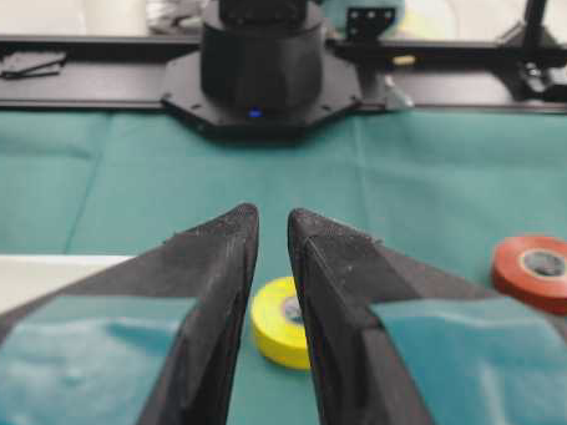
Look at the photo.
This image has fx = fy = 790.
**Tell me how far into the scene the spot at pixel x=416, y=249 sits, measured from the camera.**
The distance from the camera to the spot at pixel x=416, y=249 is 61.5 cm.

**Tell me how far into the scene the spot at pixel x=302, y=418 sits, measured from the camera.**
The distance from the camera to the spot at pixel x=302, y=418 is 48.3 cm.

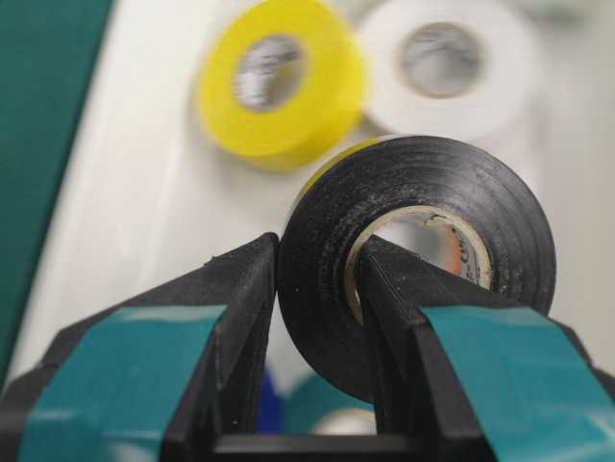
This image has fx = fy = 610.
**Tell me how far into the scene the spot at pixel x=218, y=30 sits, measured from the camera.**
The distance from the camera to the spot at pixel x=218, y=30 is 29.9 cm.

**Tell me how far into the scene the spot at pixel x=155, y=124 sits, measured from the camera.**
The distance from the camera to the spot at pixel x=155, y=124 is 27.6 cm.

